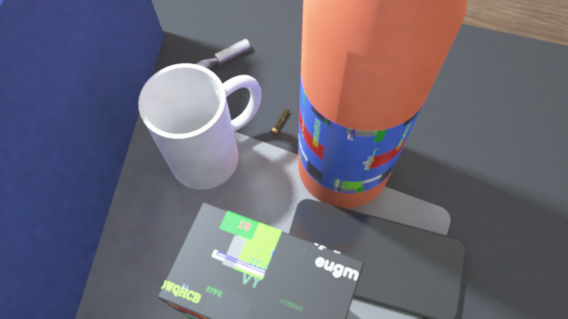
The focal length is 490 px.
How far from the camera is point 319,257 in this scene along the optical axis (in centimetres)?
28.6

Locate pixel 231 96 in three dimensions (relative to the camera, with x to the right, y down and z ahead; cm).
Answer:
(-5.5, -6.6, 51.5)

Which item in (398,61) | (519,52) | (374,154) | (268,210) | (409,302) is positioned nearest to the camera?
(398,61)

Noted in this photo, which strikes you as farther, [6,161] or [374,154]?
[374,154]

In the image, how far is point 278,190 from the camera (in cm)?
47.0

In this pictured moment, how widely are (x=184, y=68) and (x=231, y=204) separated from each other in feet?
0.447

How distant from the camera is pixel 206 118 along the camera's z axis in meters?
0.474

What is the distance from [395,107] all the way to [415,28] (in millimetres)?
65

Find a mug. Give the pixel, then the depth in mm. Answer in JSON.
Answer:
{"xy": [189, 111], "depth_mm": 460}

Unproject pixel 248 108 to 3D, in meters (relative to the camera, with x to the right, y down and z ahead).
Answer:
(-0.034, -0.048, 0.462)

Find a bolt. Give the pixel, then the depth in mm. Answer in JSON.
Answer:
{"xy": [279, 122], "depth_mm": 495}

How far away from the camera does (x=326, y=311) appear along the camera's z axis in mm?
273

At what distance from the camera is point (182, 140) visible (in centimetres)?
37.5

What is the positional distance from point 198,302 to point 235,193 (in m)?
0.198

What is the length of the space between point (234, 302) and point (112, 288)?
0.665ft

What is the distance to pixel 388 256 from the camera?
0.434 metres

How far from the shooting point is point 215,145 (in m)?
0.404

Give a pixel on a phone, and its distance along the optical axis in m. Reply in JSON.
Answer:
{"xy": [390, 258], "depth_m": 0.433}

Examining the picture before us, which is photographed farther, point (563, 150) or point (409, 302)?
point (563, 150)

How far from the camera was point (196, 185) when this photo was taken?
46.0 cm
